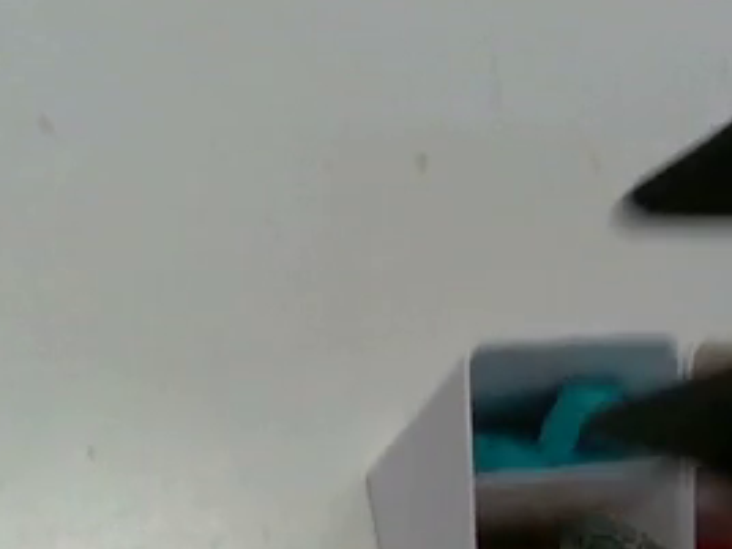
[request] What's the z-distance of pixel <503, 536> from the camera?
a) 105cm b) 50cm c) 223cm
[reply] b
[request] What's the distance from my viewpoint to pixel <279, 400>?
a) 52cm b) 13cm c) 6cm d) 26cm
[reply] a
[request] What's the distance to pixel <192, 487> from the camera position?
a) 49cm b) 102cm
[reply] a
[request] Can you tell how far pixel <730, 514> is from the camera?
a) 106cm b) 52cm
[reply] b
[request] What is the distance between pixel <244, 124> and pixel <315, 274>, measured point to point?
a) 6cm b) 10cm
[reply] b
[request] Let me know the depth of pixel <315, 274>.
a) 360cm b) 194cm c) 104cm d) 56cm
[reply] d
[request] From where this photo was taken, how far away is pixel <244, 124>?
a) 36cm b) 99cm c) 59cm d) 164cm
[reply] c
